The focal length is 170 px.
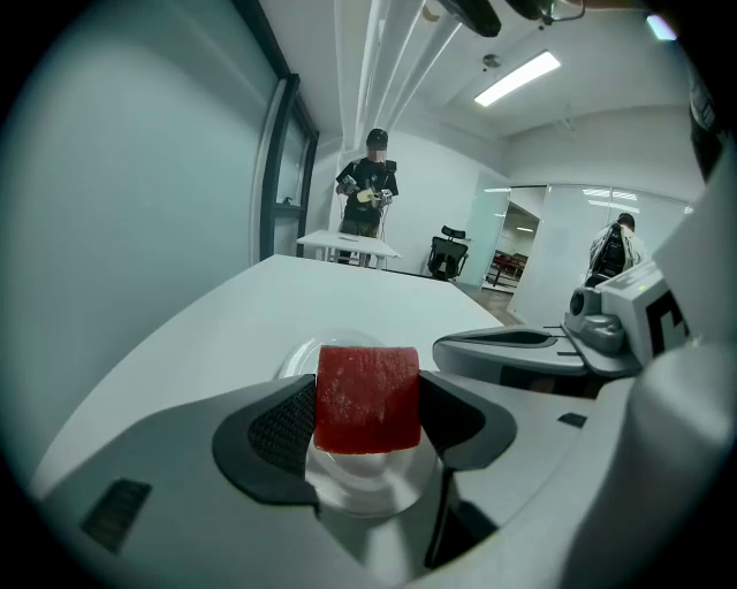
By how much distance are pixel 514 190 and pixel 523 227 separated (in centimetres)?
81.5

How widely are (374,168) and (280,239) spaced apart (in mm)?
1060

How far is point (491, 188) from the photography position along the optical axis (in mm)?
2725

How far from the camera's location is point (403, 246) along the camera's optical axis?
3.071m

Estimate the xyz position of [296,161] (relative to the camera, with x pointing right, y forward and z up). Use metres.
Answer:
(-0.666, 1.298, 1.200)

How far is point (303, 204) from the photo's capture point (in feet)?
5.532

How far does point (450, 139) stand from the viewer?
2323 mm

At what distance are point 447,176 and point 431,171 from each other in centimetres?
32.1

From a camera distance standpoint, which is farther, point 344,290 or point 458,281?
point 458,281

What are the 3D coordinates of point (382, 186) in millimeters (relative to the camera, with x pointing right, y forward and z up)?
(119, 1454, 977)

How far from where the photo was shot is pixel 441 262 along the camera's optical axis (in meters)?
2.655

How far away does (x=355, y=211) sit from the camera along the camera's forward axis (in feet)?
5.060

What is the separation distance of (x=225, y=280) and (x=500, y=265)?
5324mm

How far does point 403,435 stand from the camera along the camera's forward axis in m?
0.078

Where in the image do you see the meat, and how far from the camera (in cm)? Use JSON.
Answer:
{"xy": [367, 398], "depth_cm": 8.5}

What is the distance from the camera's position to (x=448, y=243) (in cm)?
235.2

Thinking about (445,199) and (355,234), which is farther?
(445,199)

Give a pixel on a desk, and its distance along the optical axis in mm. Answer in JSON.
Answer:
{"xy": [346, 244], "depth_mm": 1024}

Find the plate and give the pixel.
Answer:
(297, 359)

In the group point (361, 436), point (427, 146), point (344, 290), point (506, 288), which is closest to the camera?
point (361, 436)
